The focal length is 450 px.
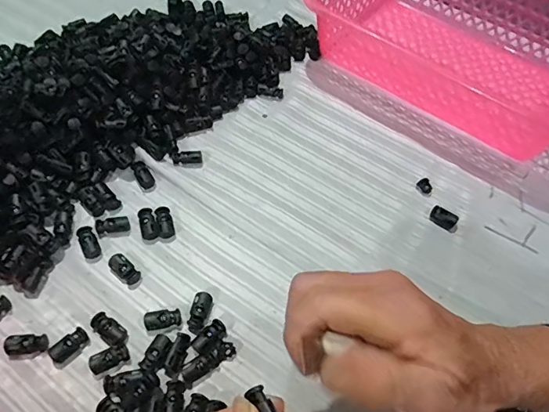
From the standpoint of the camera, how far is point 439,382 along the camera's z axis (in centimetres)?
18.8

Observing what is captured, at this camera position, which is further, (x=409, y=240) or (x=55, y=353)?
(x=409, y=240)

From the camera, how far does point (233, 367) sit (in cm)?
32.9

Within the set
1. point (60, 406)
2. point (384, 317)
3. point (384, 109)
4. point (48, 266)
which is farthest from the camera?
point (384, 109)

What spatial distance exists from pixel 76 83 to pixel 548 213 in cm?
43.8

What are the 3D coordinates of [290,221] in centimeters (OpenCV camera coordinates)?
(1.4, 1.3, 38.9)

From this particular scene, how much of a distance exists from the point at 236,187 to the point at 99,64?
176 millimetres

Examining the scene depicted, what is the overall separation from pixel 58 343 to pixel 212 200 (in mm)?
163

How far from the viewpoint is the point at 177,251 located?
0.376 m

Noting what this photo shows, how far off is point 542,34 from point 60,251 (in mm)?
516

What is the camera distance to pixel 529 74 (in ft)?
1.584

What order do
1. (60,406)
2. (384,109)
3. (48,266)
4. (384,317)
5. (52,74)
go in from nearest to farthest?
(384,317), (60,406), (48,266), (52,74), (384,109)

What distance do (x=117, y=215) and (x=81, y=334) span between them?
10.5 cm

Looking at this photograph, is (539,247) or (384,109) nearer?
(539,247)

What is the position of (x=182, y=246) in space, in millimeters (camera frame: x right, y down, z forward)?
(-77, 34, 379)

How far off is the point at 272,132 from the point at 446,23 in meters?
0.265

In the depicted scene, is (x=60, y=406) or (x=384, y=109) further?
(x=384, y=109)

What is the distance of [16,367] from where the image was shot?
0.317 metres

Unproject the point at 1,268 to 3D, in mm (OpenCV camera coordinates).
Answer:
(-207, 47, 343)

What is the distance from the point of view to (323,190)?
0.412 meters

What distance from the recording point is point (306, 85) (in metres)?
0.487

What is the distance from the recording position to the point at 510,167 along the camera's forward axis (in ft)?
1.399

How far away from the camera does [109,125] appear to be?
0.402 m
